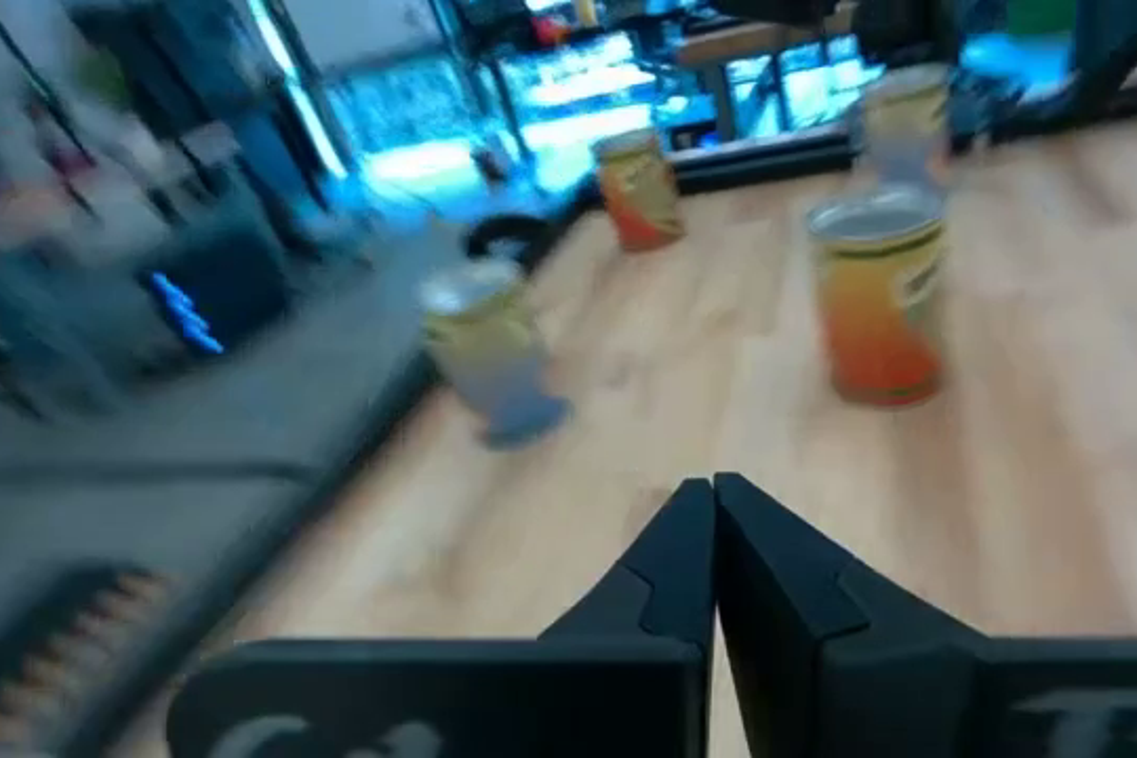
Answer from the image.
In the real world, how long is the can at (879,230)? Round it. -> 0.11 metres.
Would you mind estimating how wide the can at (879,230) is? Round it. -> 0.06 metres.
How far away from the viewer does the can at (879,230) sit? Round it. -> 0.32 metres.
